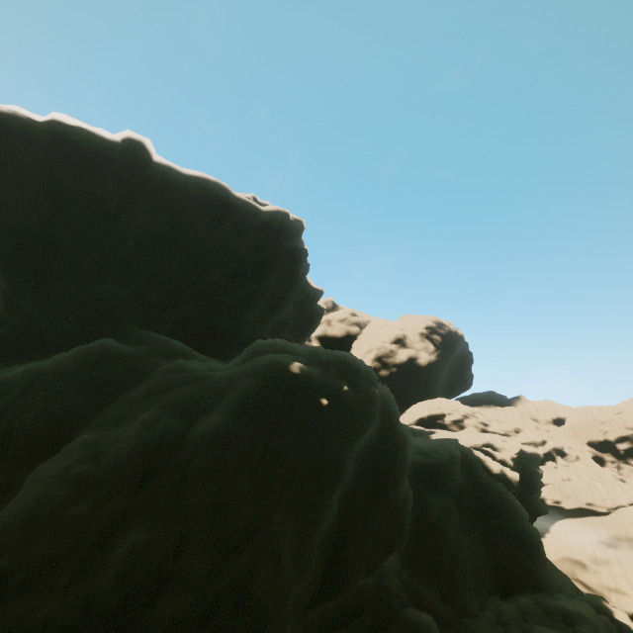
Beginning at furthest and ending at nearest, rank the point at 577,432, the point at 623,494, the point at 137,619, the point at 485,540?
the point at 577,432
the point at 623,494
the point at 485,540
the point at 137,619

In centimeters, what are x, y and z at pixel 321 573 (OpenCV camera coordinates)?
(25, 1176, 1450)

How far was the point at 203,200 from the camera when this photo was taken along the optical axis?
1187 inches

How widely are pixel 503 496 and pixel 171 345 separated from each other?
27.5 meters

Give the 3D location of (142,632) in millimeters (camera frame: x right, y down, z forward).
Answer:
(-4722, 8596, 8609)

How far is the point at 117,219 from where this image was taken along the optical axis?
87.5 feet

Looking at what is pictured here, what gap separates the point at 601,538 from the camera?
38250 mm

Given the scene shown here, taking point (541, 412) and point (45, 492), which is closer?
point (45, 492)

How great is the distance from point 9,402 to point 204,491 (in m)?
14.5

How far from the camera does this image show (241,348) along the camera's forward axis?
29328 millimetres

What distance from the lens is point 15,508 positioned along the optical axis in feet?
34.9

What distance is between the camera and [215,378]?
16.9 meters

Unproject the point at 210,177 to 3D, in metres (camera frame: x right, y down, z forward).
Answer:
(-10.31, -13.48, 30.70)

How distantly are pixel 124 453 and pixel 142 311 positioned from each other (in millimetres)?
16911

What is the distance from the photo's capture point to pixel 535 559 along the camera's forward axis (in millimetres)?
23594

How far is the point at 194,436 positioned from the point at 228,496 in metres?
3.00

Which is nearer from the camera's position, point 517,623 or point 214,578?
point 214,578

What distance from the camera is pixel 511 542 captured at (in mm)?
24062

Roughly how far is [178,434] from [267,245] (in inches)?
942

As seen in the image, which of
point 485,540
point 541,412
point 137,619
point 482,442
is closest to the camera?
point 137,619

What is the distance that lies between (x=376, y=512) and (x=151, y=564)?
10.6 metres

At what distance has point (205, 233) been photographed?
29.6 meters

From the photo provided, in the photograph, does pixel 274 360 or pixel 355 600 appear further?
pixel 355 600
